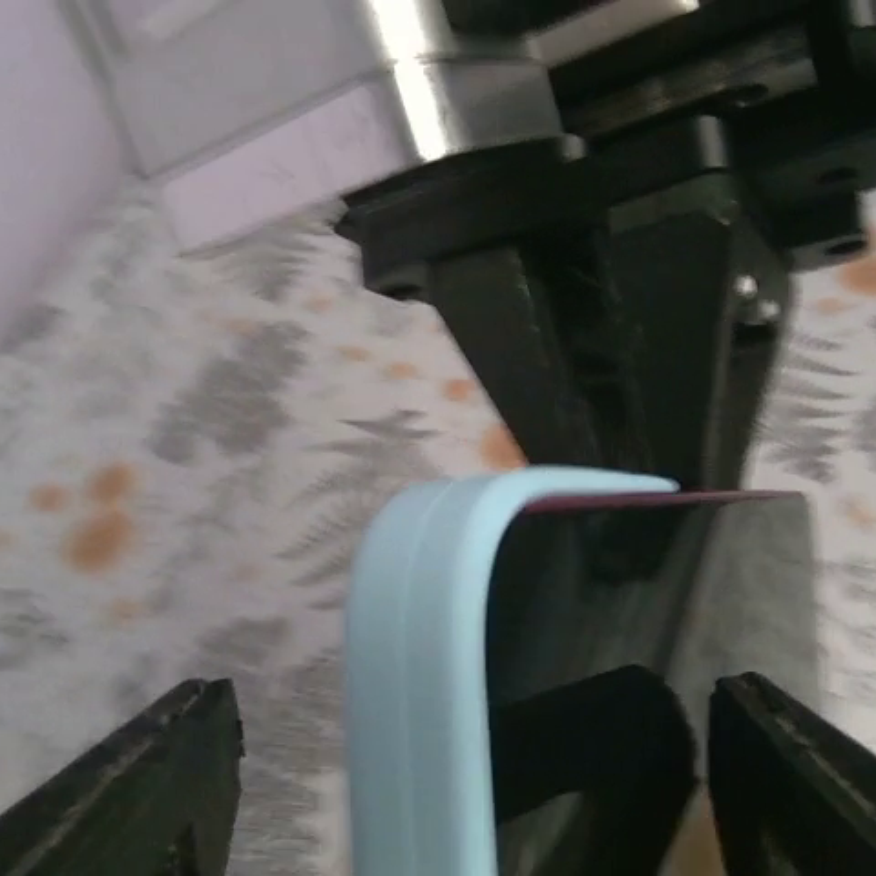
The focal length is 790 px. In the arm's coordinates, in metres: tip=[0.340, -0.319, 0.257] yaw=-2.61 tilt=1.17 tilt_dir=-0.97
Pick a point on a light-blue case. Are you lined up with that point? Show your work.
Light-blue case: pixel (417, 710)
Going straight down, the gripper lands at: (470, 721)
Gap right in the image ~ 0.001 m
Gap up in the image ~ -0.014 m
Image right, in the arm's axes = (cos(yaw), sin(yaw)) = (cos(-2.61), sin(-2.61)) = (-0.862, -0.507)
Image up, in the arm's axes = (-sin(yaw), cos(yaw)) = (0.507, -0.862)
Move = gap right * image right + gap up * image up = 0.001 * (-0.862, -0.507) + (-0.014) * (0.507, -0.862) = (-0.008, 0.012) m
Target = tip + move = (0.340, -0.319) + (-0.008, 0.012) = (0.332, -0.307) m
Length of the move = sqrt((-0.008)**2 + 0.012**2) = 0.014 m
Lined up (within 0.02 m)? 0.014 < 0.02, so yes
